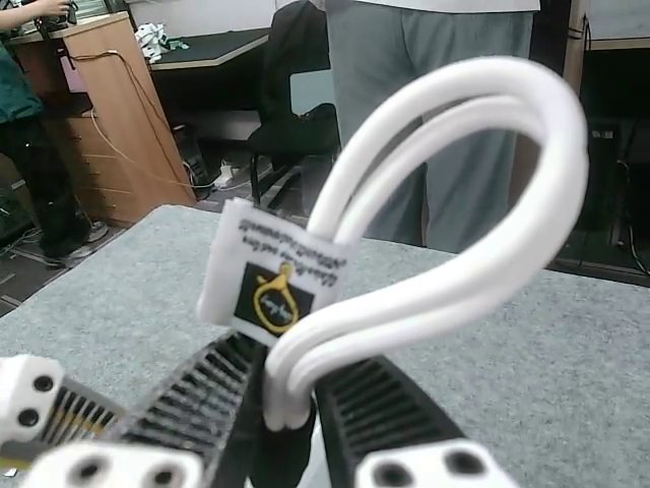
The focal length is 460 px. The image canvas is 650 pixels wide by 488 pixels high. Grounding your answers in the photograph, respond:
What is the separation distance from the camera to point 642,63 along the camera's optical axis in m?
1.128

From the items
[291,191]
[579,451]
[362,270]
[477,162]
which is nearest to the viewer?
[579,451]

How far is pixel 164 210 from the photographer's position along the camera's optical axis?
0.788 m

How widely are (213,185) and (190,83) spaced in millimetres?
495

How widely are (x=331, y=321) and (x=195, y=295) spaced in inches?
20.34

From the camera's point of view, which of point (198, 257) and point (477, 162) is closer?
point (198, 257)

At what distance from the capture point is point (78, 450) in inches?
3.04

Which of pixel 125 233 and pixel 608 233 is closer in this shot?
pixel 125 233

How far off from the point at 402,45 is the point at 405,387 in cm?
78.7

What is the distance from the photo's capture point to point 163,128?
1.972 metres

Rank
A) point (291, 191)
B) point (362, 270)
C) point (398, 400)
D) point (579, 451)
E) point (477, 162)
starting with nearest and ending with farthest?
point (398, 400), point (579, 451), point (362, 270), point (477, 162), point (291, 191)

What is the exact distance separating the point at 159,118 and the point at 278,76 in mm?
555

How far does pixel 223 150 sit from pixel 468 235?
163.9cm

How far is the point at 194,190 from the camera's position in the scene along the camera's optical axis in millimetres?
2208

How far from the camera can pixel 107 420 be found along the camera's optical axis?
0.507 feet

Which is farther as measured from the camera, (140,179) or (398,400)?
(140,179)

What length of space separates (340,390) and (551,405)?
0.359m

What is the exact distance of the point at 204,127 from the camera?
2.342 metres

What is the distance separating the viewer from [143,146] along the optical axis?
1908mm

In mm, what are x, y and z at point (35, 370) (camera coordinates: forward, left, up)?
(140, 86, -40)

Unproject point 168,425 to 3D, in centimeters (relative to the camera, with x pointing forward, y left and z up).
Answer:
(9.0, 2.9, -3.6)

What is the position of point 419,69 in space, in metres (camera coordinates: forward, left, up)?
(0.793, -0.174, 0.290)

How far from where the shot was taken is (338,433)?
0.090 metres
